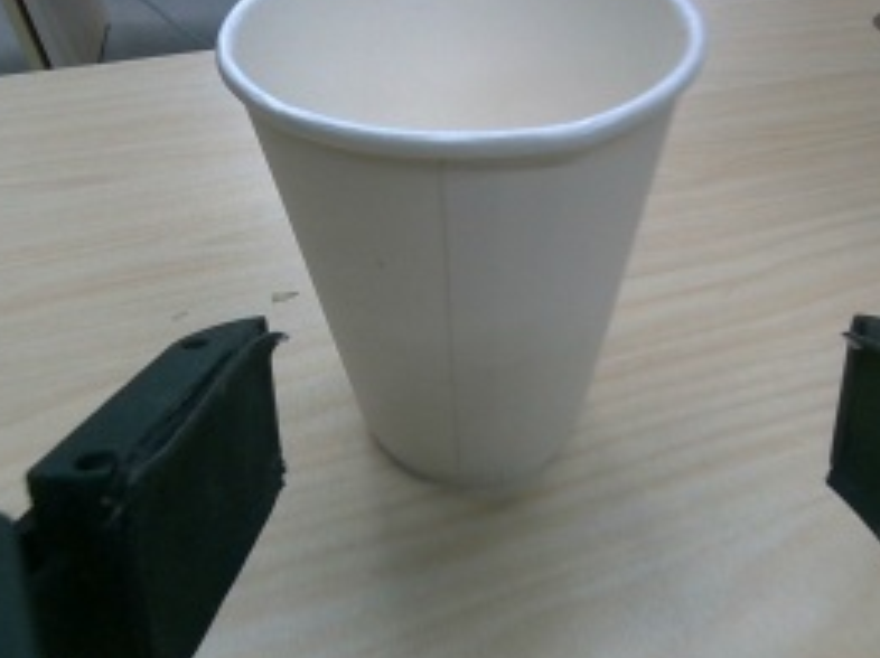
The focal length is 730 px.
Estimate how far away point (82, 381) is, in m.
0.209
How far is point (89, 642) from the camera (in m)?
0.068
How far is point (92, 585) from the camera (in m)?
0.065
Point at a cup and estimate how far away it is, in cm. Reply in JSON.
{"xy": [461, 216], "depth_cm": 11.4}
